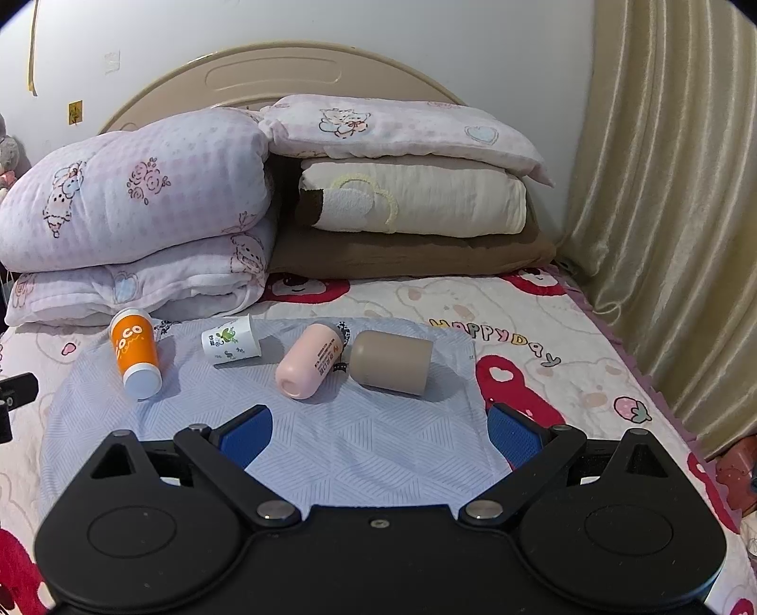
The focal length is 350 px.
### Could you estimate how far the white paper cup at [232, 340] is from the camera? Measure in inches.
18.5

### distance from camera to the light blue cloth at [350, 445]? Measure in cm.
40.7

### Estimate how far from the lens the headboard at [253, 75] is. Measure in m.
0.762

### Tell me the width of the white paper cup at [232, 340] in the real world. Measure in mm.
55

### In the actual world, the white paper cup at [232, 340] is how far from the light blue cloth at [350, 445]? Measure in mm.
223

